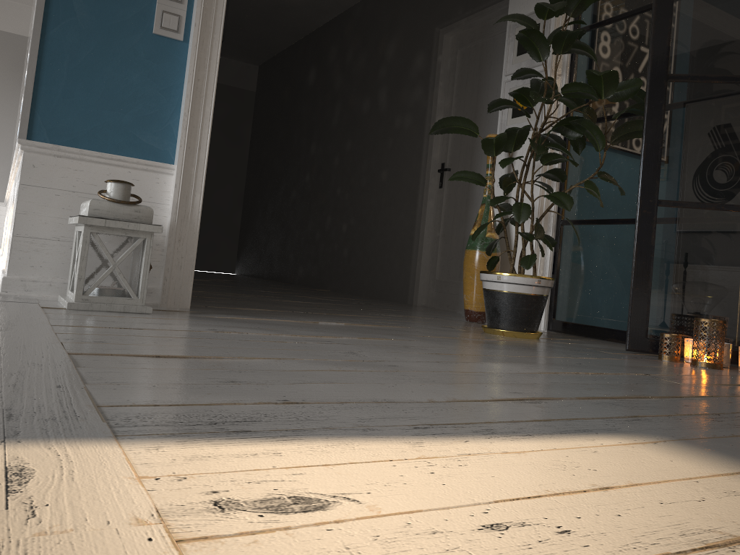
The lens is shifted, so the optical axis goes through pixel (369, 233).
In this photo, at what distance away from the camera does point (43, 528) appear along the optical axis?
1.71 ft

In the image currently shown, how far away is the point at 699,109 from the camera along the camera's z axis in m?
2.76

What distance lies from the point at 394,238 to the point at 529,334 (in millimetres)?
2610

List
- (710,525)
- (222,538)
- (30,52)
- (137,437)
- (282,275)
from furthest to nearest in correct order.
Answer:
(282,275)
(30,52)
(137,437)
(710,525)
(222,538)

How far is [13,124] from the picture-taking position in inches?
301

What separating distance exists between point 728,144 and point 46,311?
2733 millimetres

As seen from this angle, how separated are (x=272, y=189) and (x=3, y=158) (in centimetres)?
318

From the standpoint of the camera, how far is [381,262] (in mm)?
5634

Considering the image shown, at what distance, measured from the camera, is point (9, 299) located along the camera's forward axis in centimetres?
229

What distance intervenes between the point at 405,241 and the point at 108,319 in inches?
137

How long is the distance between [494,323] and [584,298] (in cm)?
79

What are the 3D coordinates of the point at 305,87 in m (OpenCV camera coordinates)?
(-0.77, -1.73, 7.59)

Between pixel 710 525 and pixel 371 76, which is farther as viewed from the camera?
pixel 371 76

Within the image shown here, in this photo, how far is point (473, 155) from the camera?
490 centimetres

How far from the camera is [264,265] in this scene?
806 centimetres

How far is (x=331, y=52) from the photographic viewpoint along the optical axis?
707 cm

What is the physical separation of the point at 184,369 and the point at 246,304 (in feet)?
6.67

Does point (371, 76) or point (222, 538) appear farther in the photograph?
point (371, 76)

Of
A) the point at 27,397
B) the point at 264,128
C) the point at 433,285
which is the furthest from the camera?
the point at 264,128

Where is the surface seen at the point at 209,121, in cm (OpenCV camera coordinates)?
(-69, -49, 276)

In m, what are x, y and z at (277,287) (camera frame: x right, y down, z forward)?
(-0.86, 0.49, 5.92)

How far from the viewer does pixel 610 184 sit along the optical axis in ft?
11.4

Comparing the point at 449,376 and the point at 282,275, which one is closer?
the point at 449,376
